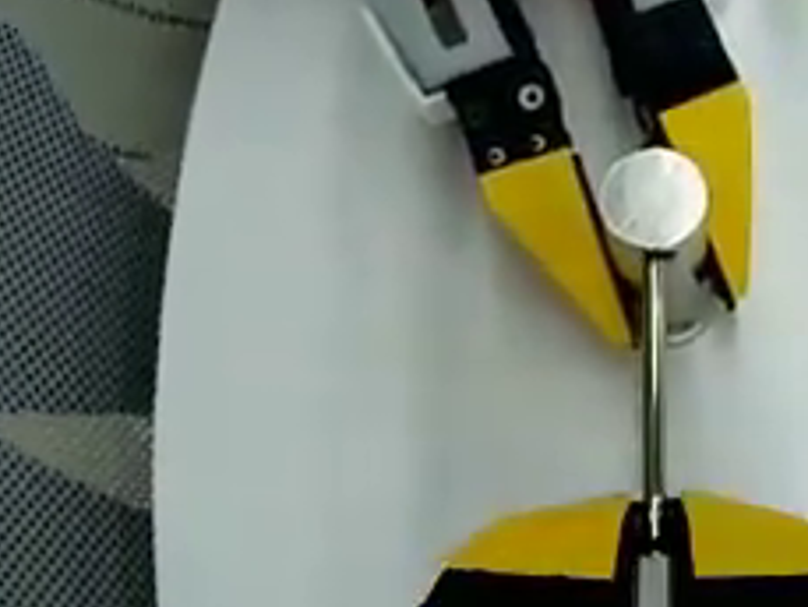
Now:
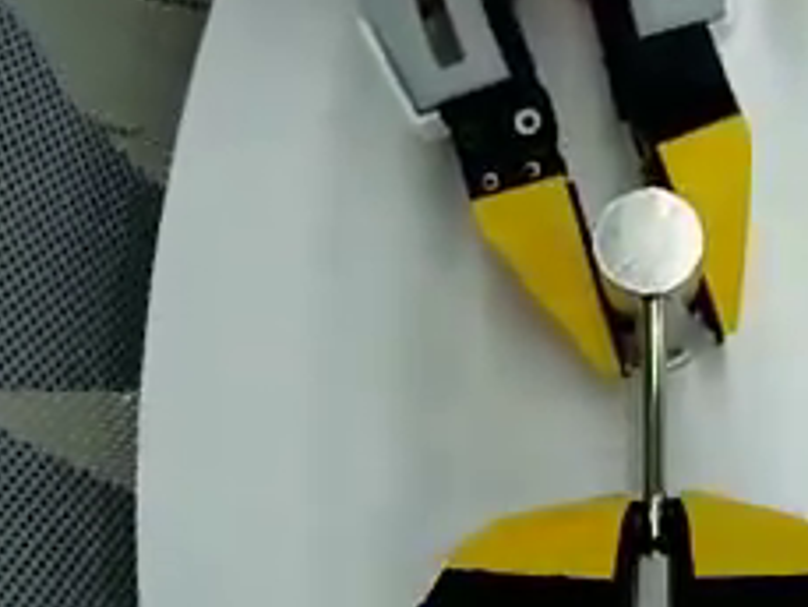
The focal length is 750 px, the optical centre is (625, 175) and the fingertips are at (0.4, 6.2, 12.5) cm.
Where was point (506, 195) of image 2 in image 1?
[512, 169]
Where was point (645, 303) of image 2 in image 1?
[648, 271]
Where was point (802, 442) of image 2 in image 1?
[805, 432]
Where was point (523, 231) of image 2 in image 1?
[530, 203]
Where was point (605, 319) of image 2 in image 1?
[613, 286]
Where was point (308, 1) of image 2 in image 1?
[311, 0]
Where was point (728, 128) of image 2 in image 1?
[727, 95]
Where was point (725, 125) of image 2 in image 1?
[724, 92]
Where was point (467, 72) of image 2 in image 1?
[470, 52]
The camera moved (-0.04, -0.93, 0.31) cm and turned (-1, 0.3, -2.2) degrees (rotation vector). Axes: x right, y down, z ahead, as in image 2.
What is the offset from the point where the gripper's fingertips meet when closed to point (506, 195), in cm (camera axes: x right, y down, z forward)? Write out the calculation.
Match in image 1: (512, 169)
Lens distortion: small
Without the rotation = (512, 169) rotated by (1, -0.3, 2.2) degrees = (509, 151)
Shift in y = 151 − 195 = -44 px
Pixels from centre = 151 − 175 = -24 px
Depth = (focal length × move down − pixels from centre × move ahead) ÷ shift = (750 × (-0.93) − (-24) × 0.31) ÷ (-44) = (-697.5 − (-7.44)) ÷ (-44) = -690.06 ÷ (-44) = 15.7 cm
Right of the camera = (x − centre x) × depth ÷ focal length = (506 − 625) × 15.7 ÷ 750 = -2.5 cm
Down from the camera = (y − centre y) × depth ÷ focal length = (195 − 175) × 15.7 ÷ 750 = 0.4 cm
Offset = (right, down, depth) − fingertips = (-2.5, 0.4, 15.7) − (0.4, 6.2, 12.5) = (-2.9, -5.8, 3.2) cm
Between the fingers? no
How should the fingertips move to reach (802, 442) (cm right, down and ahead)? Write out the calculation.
Match in image 1: (805, 432)
Lens distortion: too large to triangulate
Depth ≈ 17.1 cm
Right of the camera ≈ 4.3 cm
Down from the camera ≈ 6.5 cm
Offset = (right, down, depth) − fingertips = (4.3, 6.5, 17.1) − (0.4, 6.2, 12.5) = (3.9, 0.3, 4.6) cm
Between the fingers? no
